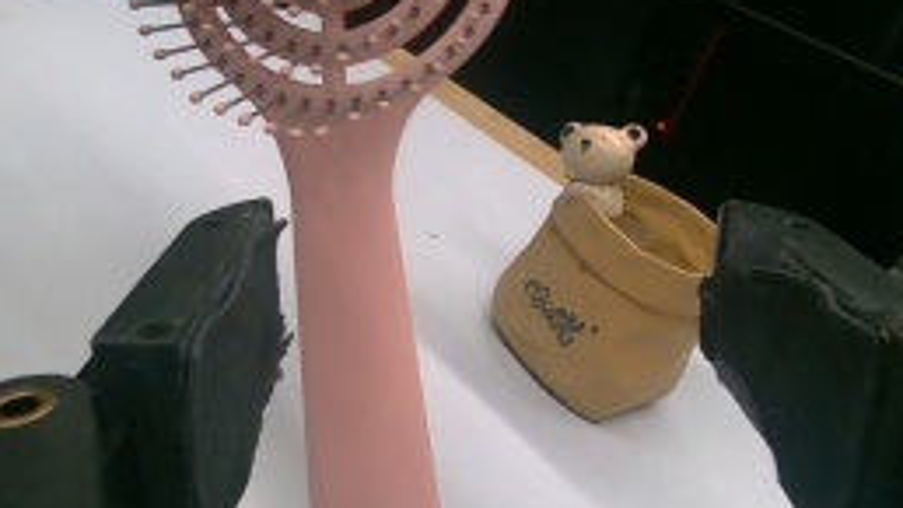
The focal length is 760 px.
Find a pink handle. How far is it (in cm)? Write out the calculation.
Location: (372, 464)
Endpoints: (304, 360), (415, 352)
Size in the image = √((415 - 304)² + (360 - 352)²) = 111 px
Physical size ≈ 2.3 cm
Distance from the camera = focal length × physical size / size in the image = 760 × 2.3 / 111 = 15.7 cm
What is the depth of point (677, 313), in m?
0.28
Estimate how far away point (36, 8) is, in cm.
46.6
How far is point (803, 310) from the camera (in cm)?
8.0
